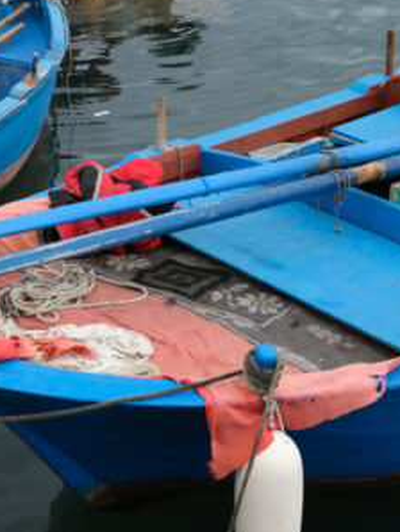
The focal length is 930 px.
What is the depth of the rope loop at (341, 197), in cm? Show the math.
Endpoints: (342, 169), (338, 233)
True size ≈ 36.8 cm
Apparent size = √((342 − 338)² + (233 − 169)²) = 64 px
Depth = focal length × true size / apparent size = 930 × 36.8 / 64 = 534.8 cm
